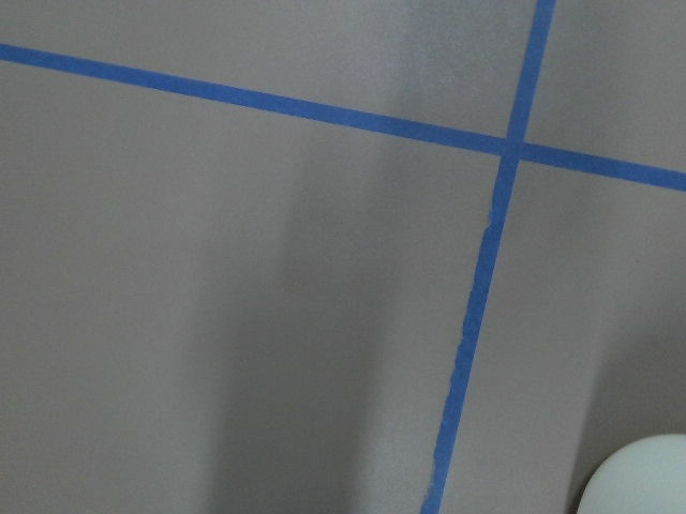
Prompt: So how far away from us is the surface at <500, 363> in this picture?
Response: Roughly 11.0 in

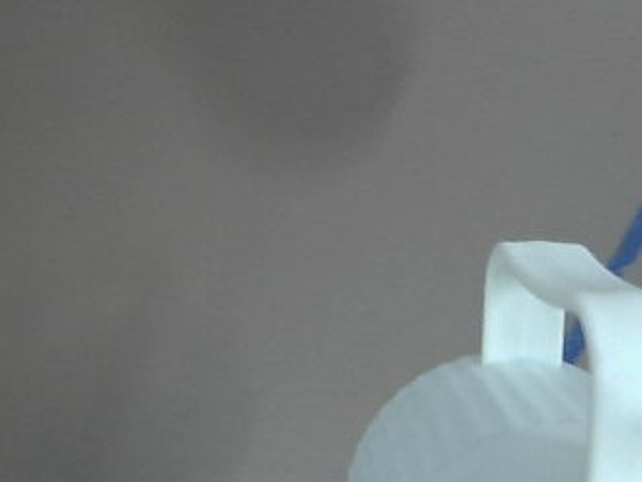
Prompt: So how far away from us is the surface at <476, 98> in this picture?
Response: Roughly 13.7 in

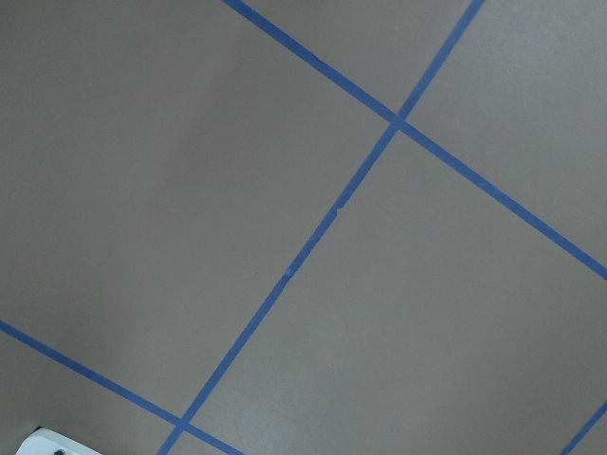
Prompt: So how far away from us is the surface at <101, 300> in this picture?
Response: Roughly 17.7 in

